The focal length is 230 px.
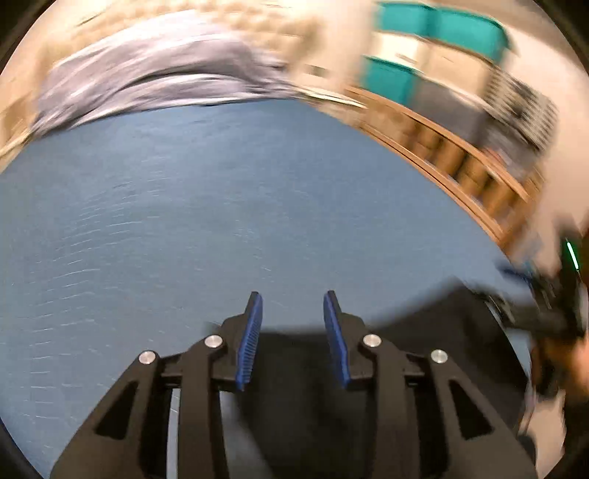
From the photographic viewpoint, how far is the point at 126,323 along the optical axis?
0.171 m

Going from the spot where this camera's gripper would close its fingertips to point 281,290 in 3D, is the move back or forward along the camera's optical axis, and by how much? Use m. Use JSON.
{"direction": "forward", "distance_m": 0.110}

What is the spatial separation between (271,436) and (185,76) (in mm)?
1054

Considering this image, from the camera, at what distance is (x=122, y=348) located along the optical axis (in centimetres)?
15.2

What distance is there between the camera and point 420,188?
54.4 centimetres

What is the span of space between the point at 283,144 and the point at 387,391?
580 millimetres

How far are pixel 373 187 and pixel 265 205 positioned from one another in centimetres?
25.9

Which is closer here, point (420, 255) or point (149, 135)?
point (420, 255)

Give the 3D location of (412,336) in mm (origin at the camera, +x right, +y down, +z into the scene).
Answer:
(134, 104, 217)

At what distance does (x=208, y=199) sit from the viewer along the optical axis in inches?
13.01

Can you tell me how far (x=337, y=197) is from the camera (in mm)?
402

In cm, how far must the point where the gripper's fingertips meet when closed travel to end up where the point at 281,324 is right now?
9.3

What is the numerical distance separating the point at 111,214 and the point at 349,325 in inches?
14.21

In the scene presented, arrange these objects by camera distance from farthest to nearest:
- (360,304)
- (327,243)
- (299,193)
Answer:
(299,193) > (327,243) > (360,304)

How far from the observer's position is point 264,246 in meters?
0.282

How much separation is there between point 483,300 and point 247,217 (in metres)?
0.416

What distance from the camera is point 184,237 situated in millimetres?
266

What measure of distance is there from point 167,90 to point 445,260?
1032 mm

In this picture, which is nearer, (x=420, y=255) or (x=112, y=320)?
(x=112, y=320)

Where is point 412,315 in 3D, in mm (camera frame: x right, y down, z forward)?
(145, 88, 242)

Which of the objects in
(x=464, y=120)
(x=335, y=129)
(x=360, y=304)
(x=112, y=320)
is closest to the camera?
(x=112, y=320)

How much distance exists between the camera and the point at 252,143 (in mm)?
524

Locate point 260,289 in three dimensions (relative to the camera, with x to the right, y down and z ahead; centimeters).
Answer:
(-3.5, 4.8, 23.7)

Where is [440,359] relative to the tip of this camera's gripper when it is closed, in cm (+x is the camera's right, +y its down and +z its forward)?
(5.5, 0.8, -6.7)

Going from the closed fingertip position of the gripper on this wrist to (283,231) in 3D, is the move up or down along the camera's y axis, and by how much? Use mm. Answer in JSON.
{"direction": "up", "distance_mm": 51}

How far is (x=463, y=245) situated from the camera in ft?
1.258
